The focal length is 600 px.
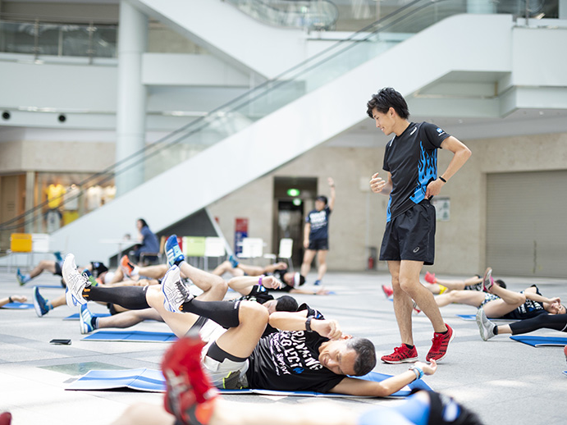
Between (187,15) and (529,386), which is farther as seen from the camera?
(187,15)

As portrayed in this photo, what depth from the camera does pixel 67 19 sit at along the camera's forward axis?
2181 cm

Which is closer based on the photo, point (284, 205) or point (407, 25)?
point (407, 25)

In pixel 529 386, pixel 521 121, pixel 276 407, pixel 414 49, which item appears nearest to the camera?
pixel 276 407

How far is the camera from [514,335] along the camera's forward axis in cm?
547

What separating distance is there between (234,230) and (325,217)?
8.45 metres

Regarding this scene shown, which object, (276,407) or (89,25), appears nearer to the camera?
(276,407)

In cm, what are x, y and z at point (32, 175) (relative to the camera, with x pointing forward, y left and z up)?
(2023, 854, 124)

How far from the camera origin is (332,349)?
9.63 feet

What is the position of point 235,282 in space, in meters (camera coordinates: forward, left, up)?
(5.71, 0.46, -0.67)

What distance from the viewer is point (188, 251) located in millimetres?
13608

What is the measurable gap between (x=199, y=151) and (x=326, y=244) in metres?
4.83

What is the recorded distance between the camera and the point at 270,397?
322 centimetres

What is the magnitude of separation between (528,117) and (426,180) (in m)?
14.7

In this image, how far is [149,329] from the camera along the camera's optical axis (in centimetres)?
593

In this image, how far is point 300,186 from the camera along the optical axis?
20.9 metres

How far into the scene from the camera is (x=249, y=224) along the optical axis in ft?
65.8

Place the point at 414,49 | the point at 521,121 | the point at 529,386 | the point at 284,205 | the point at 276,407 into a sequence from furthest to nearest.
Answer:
the point at 284,205, the point at 521,121, the point at 414,49, the point at 529,386, the point at 276,407

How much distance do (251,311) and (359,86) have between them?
12.6 metres

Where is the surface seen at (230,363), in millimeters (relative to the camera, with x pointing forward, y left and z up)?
(3155, 278, -802)

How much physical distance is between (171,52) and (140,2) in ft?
8.35

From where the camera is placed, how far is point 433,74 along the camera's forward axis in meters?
14.9

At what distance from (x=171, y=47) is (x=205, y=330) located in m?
17.1
